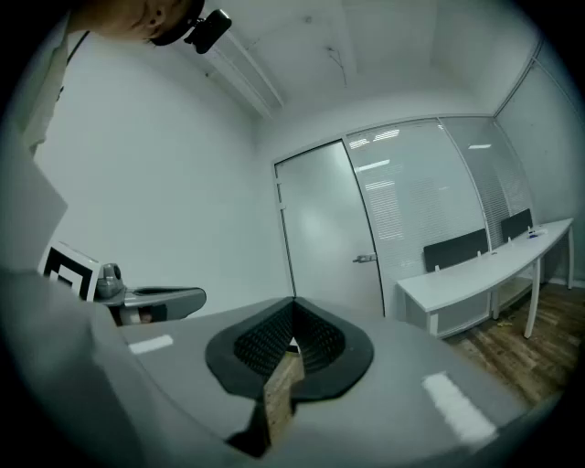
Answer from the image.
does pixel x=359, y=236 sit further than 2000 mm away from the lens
No.
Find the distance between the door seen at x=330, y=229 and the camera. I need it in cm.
129.2 cm.
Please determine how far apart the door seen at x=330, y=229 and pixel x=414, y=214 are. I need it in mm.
~793 mm
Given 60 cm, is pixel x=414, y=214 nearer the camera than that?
No.
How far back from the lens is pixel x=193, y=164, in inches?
Looks like 35.3 in.
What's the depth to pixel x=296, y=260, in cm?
About 139.4 cm from the camera.
